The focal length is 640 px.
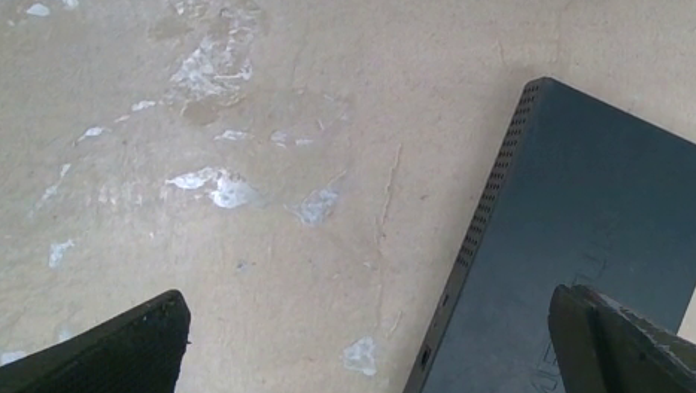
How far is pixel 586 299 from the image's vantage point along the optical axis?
12.8 centimetres

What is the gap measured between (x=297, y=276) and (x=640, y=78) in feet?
0.595

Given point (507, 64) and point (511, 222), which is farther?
point (507, 64)

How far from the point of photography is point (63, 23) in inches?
10.68

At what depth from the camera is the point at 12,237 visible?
27.5 cm

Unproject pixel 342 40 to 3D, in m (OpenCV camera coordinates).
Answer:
(-0.002, -0.067, 0.278)

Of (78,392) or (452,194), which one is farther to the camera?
(452,194)

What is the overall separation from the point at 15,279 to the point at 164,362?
0.566ft

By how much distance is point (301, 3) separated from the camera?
0.905 ft

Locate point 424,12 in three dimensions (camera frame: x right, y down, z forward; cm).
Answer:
(3.4, -8.1, 27.9)

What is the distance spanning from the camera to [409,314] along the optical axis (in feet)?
0.938

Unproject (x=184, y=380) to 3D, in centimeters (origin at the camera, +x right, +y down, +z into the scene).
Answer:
(-6.9, 7.8, 28.2)

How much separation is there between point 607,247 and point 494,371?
71mm

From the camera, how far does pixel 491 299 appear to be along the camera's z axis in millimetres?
262

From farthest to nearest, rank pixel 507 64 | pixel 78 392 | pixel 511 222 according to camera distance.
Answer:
pixel 507 64, pixel 511 222, pixel 78 392

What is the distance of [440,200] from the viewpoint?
28.4 centimetres

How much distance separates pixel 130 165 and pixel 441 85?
0.136 metres

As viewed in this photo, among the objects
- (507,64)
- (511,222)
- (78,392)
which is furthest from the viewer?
(507,64)

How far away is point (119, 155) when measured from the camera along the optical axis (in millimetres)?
275

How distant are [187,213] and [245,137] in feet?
0.132

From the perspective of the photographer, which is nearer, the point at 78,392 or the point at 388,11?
the point at 78,392

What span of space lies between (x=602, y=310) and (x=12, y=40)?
253 millimetres

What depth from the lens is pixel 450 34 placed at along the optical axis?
280 millimetres
